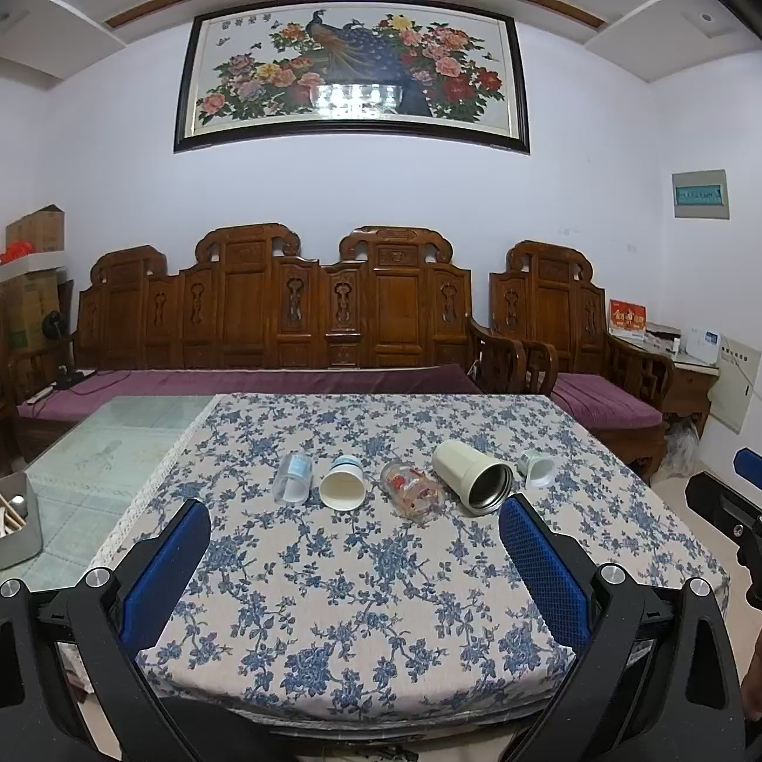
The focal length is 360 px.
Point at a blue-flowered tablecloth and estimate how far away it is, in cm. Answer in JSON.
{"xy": [357, 585], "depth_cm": 40.4}
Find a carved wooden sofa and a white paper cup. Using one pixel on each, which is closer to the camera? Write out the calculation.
Carved wooden sofa: pixel (274, 317), depth ≈ 161.1 cm
White paper cup: pixel (343, 481), depth ≈ 53.7 cm
Comparison: 53.7 < 161.1
Closer to the camera: white paper cup
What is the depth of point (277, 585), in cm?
39.7
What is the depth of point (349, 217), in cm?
153.1
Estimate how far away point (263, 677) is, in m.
0.28
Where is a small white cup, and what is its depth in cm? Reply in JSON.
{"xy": [537, 468], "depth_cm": 57.9}
